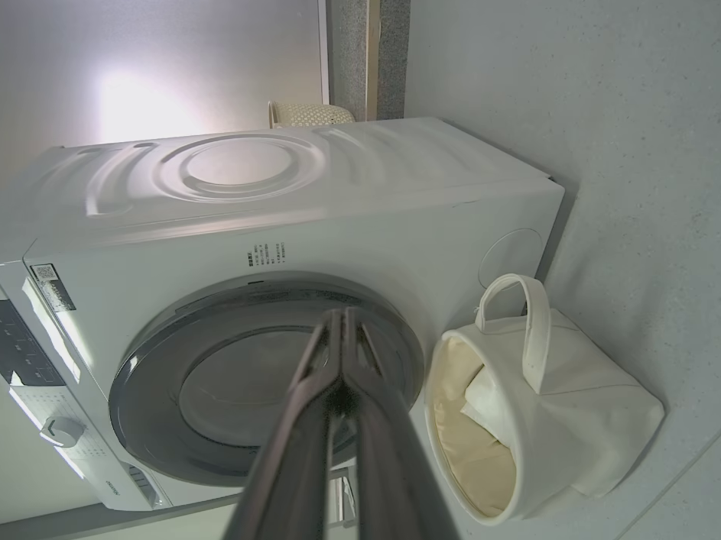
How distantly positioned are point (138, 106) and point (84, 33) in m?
0.227

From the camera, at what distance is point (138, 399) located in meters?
0.489

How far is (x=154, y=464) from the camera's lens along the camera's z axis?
56.9 cm

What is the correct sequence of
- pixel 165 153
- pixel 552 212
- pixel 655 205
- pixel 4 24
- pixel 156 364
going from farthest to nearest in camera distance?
pixel 4 24, pixel 165 153, pixel 552 212, pixel 156 364, pixel 655 205

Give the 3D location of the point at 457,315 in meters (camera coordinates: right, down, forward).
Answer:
(0.152, 0.072, 0.603)

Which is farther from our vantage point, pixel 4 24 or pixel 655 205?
pixel 4 24

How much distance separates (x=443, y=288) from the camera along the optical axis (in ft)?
1.851

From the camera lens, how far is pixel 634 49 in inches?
15.66

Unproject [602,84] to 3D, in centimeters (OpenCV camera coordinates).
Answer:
(28.5, -21.9, 44.3)

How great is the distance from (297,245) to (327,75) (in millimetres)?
1042

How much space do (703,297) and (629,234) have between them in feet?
0.328

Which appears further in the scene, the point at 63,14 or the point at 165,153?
the point at 63,14

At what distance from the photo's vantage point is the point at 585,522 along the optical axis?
0.548 meters

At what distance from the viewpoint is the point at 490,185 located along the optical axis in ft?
1.724

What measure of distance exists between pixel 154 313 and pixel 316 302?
0.677ft

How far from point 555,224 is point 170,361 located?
0.568 metres

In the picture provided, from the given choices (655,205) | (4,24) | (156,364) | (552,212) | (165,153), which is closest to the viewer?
(655,205)

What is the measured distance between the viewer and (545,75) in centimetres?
52.4

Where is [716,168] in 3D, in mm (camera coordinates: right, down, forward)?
(326, -93, 343)

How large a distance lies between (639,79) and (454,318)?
380 millimetres

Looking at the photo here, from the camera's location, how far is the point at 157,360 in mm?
464

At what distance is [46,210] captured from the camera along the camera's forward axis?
471 millimetres

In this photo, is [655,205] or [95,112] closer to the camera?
[655,205]
